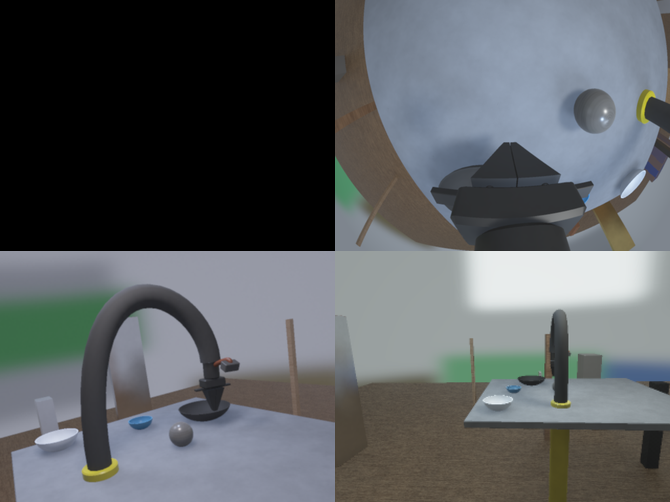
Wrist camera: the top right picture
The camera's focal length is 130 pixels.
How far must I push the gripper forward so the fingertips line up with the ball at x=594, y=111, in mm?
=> 9 mm in the pointing direction.
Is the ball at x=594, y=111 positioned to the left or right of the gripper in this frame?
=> Pretty sure it's right.
